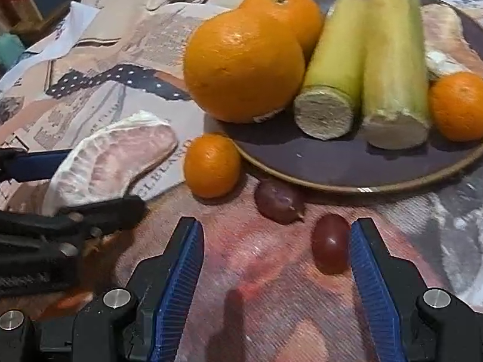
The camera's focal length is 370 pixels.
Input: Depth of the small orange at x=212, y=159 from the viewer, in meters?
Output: 0.183 meters.
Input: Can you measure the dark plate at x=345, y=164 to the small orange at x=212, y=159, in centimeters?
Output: Looks like 6.9 centimeters.
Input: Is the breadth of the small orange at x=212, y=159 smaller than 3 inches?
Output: Yes.
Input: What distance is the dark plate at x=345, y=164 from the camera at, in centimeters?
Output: Somewhere near 19.4 centimeters.
